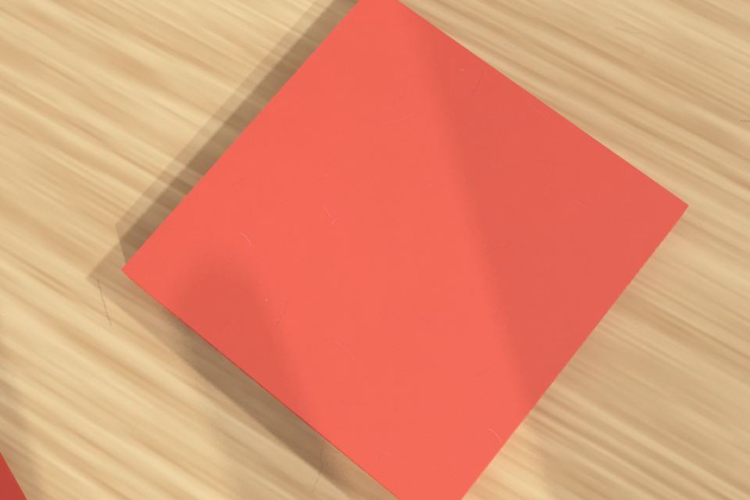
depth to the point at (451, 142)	12.2 in
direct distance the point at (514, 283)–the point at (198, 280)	3.2 in
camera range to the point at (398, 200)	12.0 in
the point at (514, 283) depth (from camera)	11.7 in
